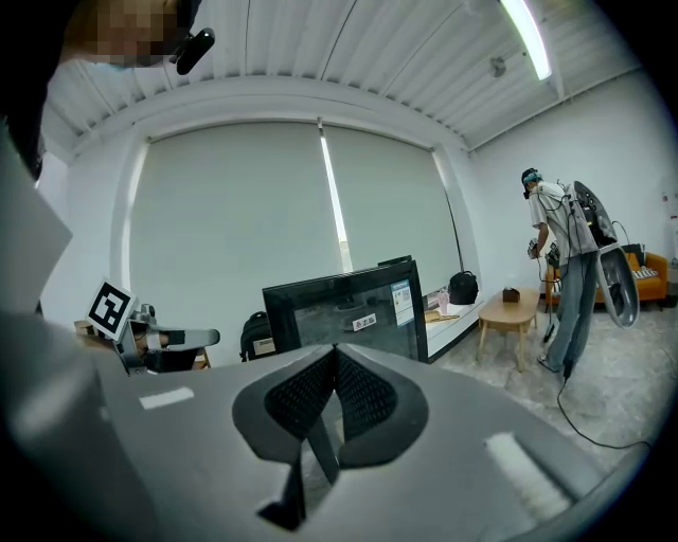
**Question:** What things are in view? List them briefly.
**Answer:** Gripper, black-framed glass panel, blinds, wooden table, orange sofa, bags, square marker, people

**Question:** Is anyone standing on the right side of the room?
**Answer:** Yes, a person is standing on the right.

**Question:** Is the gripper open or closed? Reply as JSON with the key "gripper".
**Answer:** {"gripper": "closed"}

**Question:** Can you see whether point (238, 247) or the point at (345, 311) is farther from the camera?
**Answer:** Point (238, 247)

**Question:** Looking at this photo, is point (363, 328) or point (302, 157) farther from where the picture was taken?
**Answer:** Point (302, 157)

